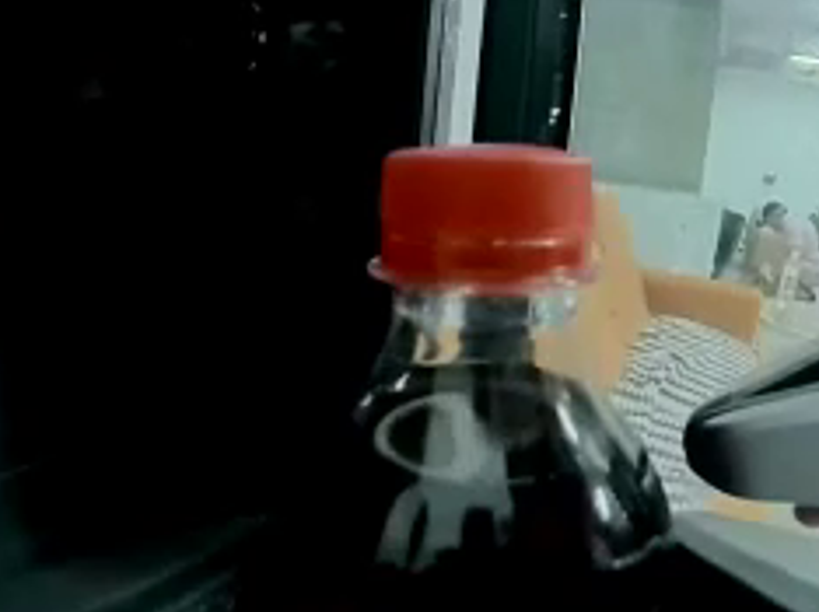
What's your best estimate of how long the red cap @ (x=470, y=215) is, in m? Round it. 0.04 metres
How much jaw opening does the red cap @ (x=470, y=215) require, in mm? 24 millimetres
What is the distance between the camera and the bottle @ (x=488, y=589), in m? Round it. 0.08 metres
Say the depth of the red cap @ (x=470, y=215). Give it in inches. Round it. 4 inches
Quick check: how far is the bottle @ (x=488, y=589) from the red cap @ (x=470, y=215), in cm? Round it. 6 centimetres
